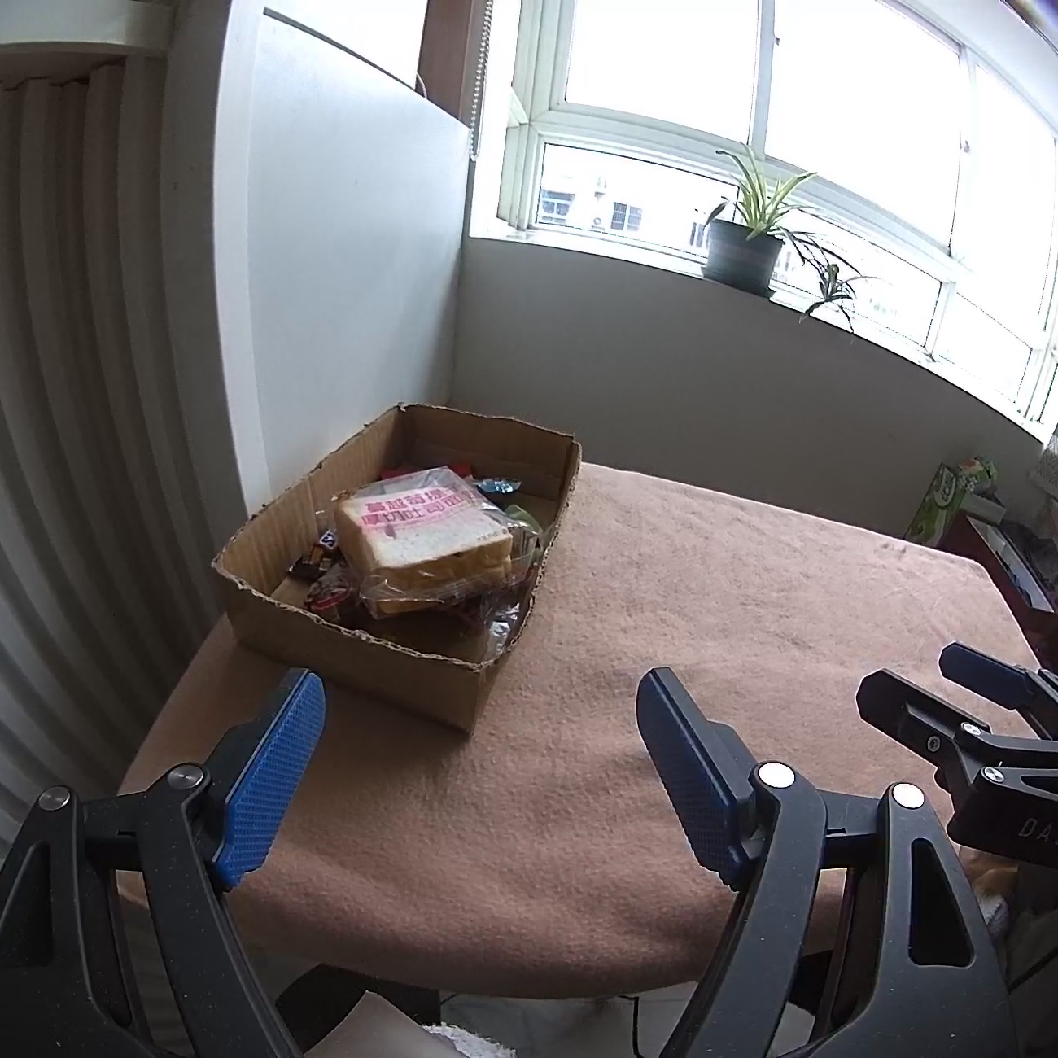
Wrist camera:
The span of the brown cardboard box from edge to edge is 17.8 cm.
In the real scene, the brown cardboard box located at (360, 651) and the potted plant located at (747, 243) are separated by 89.0 cm, point to point.
